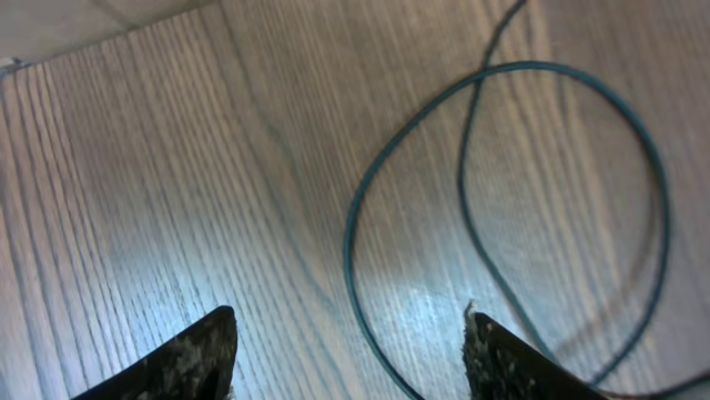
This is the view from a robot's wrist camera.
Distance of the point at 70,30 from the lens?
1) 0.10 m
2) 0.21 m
2) 0.21 m
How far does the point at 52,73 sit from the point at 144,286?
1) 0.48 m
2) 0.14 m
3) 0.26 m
2) 0.14 m
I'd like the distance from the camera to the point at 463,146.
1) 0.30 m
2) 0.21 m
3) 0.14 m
2) 0.21 m
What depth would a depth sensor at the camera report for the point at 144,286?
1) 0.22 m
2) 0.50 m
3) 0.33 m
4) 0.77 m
1) 0.22 m
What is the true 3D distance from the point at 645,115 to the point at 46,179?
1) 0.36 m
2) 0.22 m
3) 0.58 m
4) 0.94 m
1) 0.36 m
